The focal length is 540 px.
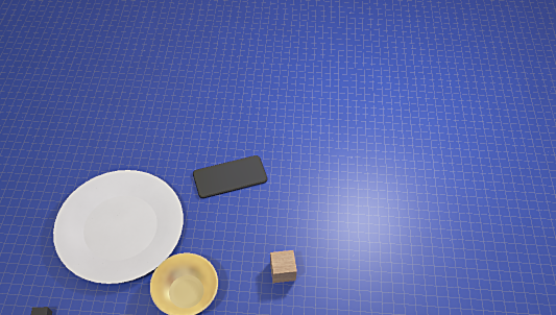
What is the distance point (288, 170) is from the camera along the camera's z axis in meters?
1.146

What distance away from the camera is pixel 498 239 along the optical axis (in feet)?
3.496

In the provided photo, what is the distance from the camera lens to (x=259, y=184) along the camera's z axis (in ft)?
3.673

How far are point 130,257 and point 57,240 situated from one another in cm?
14.4

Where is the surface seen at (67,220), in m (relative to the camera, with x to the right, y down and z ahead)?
(-0.414, 0.124, 1.045)

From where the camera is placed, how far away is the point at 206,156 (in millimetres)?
1160

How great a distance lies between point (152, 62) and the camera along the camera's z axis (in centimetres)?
132.0

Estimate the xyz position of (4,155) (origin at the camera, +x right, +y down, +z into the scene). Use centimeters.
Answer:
(-58.8, -0.4, 114.7)

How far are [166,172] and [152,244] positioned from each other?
0.172m

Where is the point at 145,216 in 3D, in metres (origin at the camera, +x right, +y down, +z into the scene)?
(-0.264, 0.117, 1.067)

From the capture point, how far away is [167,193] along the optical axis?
1085 mm

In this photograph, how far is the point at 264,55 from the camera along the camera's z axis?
1.341m

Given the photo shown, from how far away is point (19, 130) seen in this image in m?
1.187

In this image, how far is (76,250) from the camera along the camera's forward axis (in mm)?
1012
